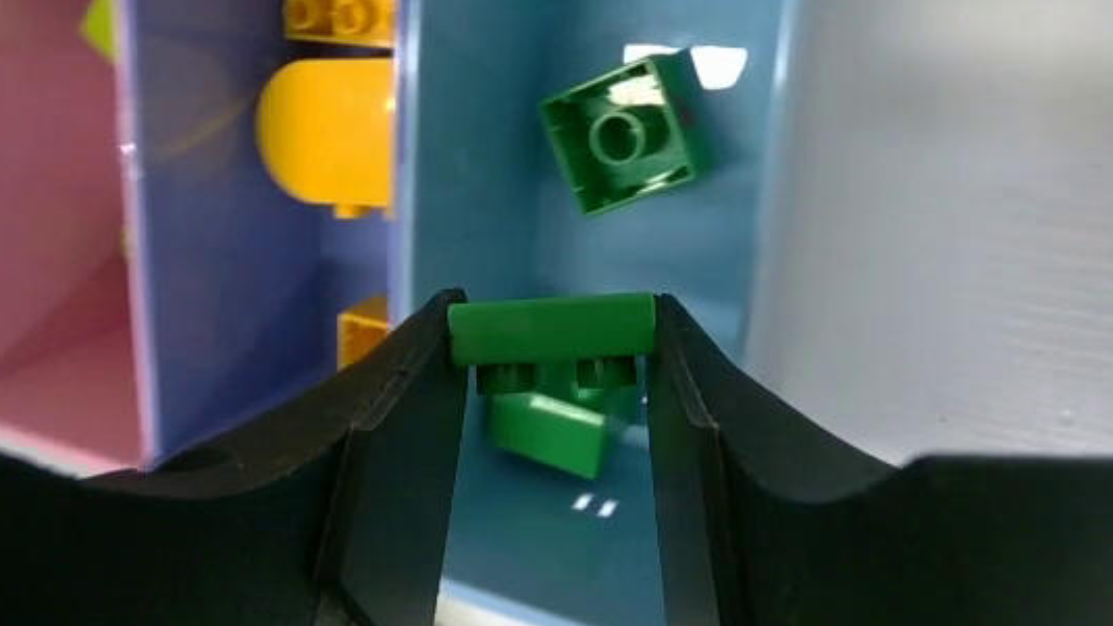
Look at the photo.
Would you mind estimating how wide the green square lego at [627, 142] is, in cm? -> About 3.5 centimeters.
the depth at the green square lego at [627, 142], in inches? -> It's 8.0 inches away.
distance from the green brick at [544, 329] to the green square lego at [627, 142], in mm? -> Somewhere around 89 millimeters.
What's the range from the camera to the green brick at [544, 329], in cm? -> About 12.4 centimeters.
